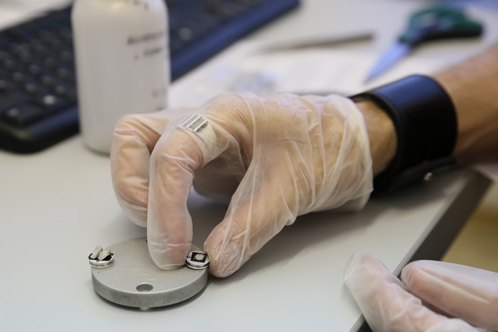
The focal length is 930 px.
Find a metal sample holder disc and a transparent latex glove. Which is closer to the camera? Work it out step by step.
Metal sample holder disc: at (144, 278), depth ≈ 49.3 cm
Transparent latex glove: at (240, 169), depth ≈ 54.7 cm
Compare the depths: 49.3 < 54.7
Closer: metal sample holder disc
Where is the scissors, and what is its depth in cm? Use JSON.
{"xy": [428, 32], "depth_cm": 84.4}
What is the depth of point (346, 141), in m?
0.558
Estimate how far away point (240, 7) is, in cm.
89.3
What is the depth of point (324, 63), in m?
0.782
